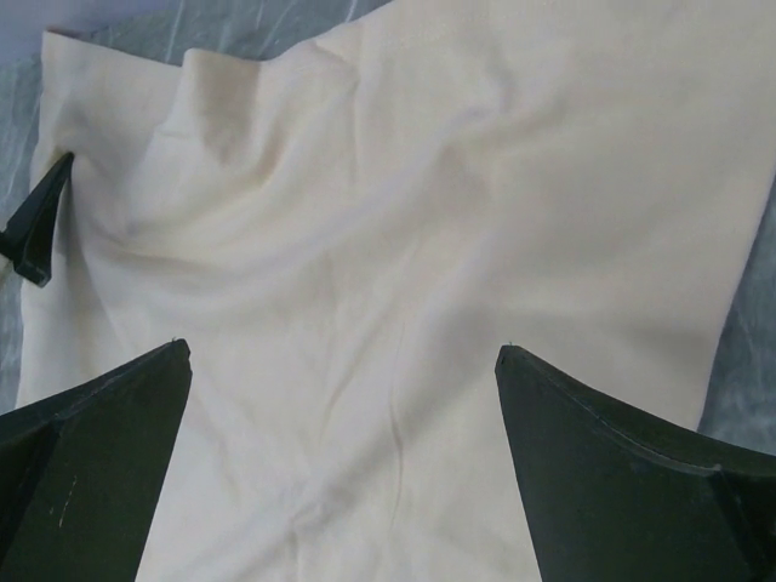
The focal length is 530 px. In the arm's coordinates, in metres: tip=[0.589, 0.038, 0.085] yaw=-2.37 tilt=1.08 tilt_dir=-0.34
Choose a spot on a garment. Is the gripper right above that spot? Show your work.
Garment: pixel (420, 243)
Spot straight below the gripper: (456, 342)
Offset right in the image ≈ -0.015 m
Offset up in the image ≈ 0.039 m
Image right, in the arm's axes = (cos(yaw), sin(yaw)) = (cos(-2.37), sin(-2.37)) = (-0.717, -0.697)
Image up, in the arm's axes = (-sin(yaw), cos(yaw)) = (0.697, -0.717)
Move = offset right × image right + offset up × image up = -0.015 × (-0.717, -0.697) + 0.039 × (0.697, -0.717) = (0.038, -0.018) m
Target = tip + move = (0.589, 0.038) + (0.038, -0.018) = (0.627, 0.020) m
Length of the move = √(0.038² + (-0.018)²) = 0.042 m
Lined up (within 0.02 m)? 0.042 ≥ 0.02, so no
